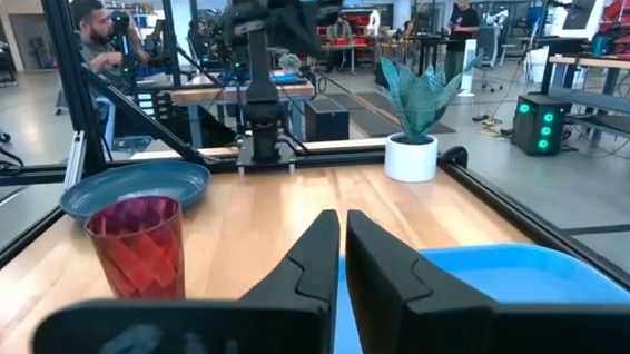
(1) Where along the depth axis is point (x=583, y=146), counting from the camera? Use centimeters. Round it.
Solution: The camera is 379 cm from point (x=583, y=146).
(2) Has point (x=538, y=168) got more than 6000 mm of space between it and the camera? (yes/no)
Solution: No.
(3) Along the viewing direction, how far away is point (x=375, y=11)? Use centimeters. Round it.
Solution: Close to 456 cm.
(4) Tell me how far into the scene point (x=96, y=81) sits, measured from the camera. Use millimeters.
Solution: About 691 mm from the camera.
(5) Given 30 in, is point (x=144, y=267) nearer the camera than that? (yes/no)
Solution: Yes.
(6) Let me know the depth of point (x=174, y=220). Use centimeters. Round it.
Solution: 33 cm or so.
